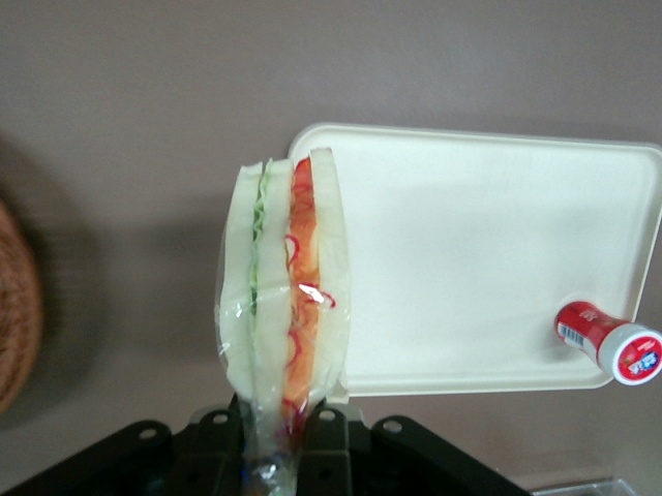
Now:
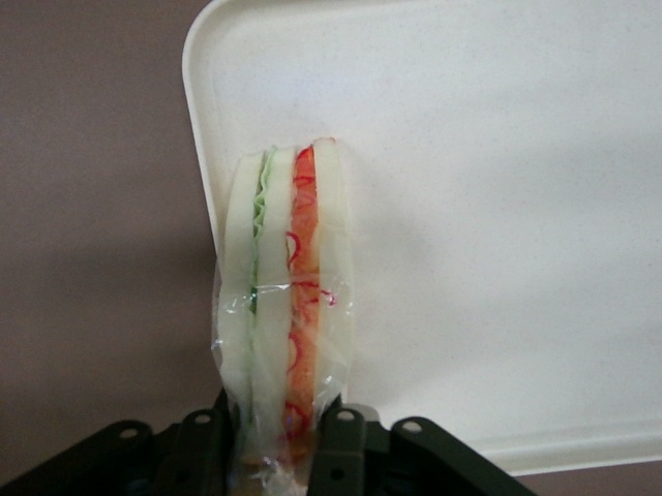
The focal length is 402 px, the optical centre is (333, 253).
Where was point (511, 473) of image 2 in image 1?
[422, 395]
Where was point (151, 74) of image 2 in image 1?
[267, 151]
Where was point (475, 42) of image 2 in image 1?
[436, 165]
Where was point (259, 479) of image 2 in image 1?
moved
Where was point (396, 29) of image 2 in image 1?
[399, 152]
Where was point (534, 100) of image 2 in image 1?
[460, 197]
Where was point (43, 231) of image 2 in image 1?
[184, 225]
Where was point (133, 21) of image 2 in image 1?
[264, 122]
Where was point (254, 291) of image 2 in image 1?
moved
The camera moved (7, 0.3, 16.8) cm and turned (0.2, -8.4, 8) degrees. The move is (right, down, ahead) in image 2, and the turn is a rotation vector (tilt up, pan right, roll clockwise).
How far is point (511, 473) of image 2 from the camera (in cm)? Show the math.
Same point in image 1: (422, 395)
Lens distortion: small
Corrected for the turn = (422, 395) rotated by (-0.2, 8.4, -8) degrees = (507, 385)
Parallax in y = 385 - 473 = -88 px
Pixels from centre = 385 - 253 = 132 px
Depth = (focal length · move down - pixels from centre · move ahead) / parallax = (402 · 0.3 - 132 · 16.8) / (-88) = (120.6 - 2217.6) / (-88) = -2097 / (-88) = 23.8 cm
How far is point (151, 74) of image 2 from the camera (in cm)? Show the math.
Same point in image 1: (267, 151)
Lens distortion: small
Corrected for the turn = (267, 151) rotated by (-0.2, 8.4, -8) degrees = (313, 160)
Parallax in x = 313 - 151 = 162 px
Pixels from centre = 313 - 333 = -20 px
Depth = (focal length · move right - pixels from centre · move ahead) / parallax = (402 · 7 - (-20) · 16.8) / 162 = (2814 - (-336)) / 162 = 3150 / 162 = 19.4 cm
